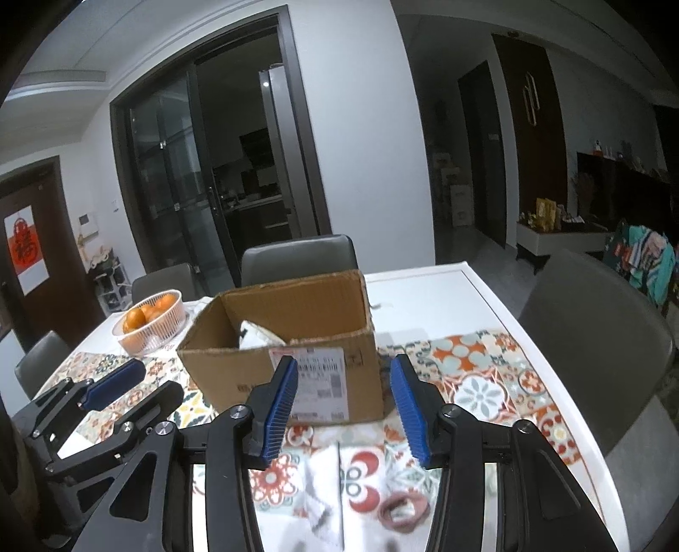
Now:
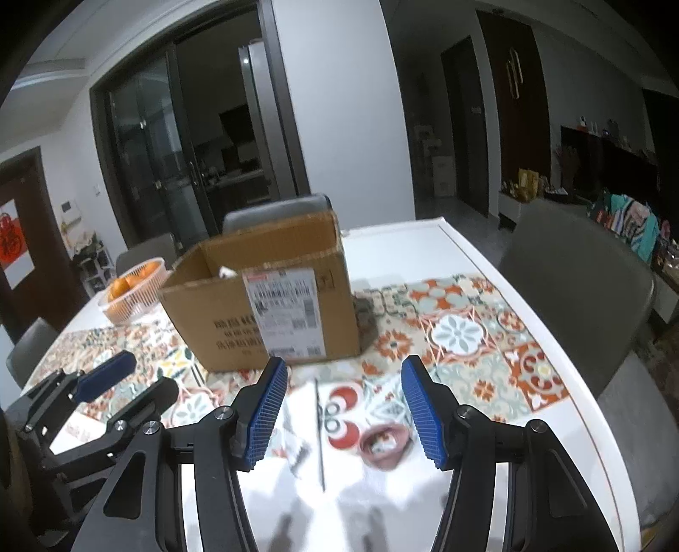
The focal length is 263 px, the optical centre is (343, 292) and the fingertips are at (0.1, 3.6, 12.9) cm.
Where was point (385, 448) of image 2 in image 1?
[403, 512]
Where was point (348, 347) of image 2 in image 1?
[371, 410]
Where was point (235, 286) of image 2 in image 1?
[260, 357]
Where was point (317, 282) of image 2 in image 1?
[345, 360]
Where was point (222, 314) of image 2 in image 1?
[245, 380]
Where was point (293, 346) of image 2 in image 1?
[317, 411]
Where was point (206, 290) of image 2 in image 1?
[230, 358]
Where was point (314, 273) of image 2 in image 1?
[343, 352]
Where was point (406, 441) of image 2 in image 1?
[425, 508]
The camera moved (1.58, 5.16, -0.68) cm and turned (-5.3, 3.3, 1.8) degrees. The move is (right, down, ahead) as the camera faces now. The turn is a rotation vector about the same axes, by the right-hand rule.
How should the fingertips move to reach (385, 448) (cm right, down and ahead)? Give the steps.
In image 1: (403, 512)
Lens distortion: too large to triangulate
Depth ≈ 22.0 cm
Right of the camera ≈ 4.1 cm
Down from the camera ≈ 15.1 cm
Offset = (right, down, depth) - fingertips = (4.1, 15.1, 22.0) - (0.1, 3.6, 12.9) = (4.0, 11.5, 9.1) cm
If I closed now, would that point be between the fingertips? no
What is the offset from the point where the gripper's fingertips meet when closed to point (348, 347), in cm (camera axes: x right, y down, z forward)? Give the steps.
In image 1: (371, 410)
Lens distortion: too large to triangulate
Depth ≈ 31.6 cm
Right of the camera = (x - centre x) · depth / focal length = (348 - 343) · 31.6 / 263 = 0.6 cm
Down from the camera = (y - centre y) · depth / focal length = (347 - 292) · 31.6 / 263 = 6.6 cm
Offset = (right, down, depth) - fingertips = (0.6, 6.6, 31.6) - (0.1, 3.6, 12.9) = (0.5, 3.0, 18.7) cm
If I closed now, would that point be between the fingertips? no
